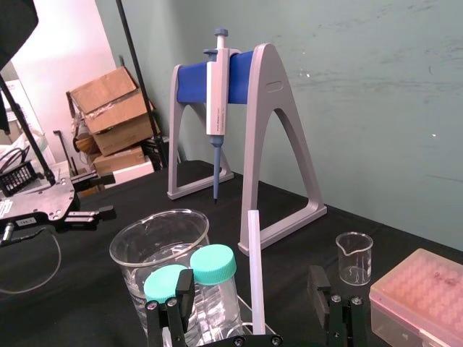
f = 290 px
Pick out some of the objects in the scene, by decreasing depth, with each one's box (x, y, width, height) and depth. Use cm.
1. cardboard box: [93, 114, 60, 41]; 179.9 cm
2. cardboard box: [93, 146, 52, 29]; 175.7 cm
3. cardboard box: [84, 90, 62, 44]; 174.3 cm
4. cardboard box: [70, 67, 67, 46]; 168.4 cm
5. black plastic basket: [0, 161, 38, 36]; 115.6 cm
6. pipette: [205, 28, 34, 175]; 39.6 cm
7. white plastic stick: [217, 35, 8, 14]; 39.5 cm
8. pipette stand: [168, 43, 158, 211]; 34.9 cm
9. small glass beaker: [336, 232, 37, 54]; 33.8 cm
10. small glass beaker: [109, 210, 100, 123]; 30.4 cm
11. pink pipette tip box: [370, 249, 93, 98]; 22.9 cm
12. bottle with turquoise cap: [190, 244, 53, 97]; 20.5 cm
13. bottle with turquoise cap: [144, 265, 59, 82]; 19.5 cm
14. white plastic stick: [248, 210, 18, 125]; 16.4 cm

